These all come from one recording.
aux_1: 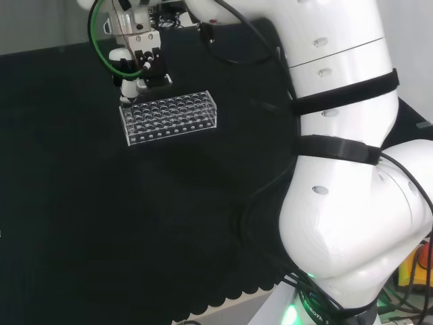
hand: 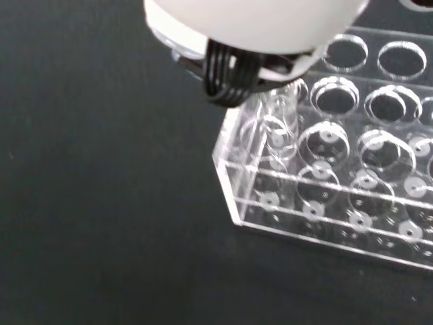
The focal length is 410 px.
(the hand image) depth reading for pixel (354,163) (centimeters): 23.1
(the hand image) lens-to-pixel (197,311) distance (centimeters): 21.0
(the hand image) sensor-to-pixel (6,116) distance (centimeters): 28.6
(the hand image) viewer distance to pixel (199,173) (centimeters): 24.6
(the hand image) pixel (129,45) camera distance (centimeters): 30.1
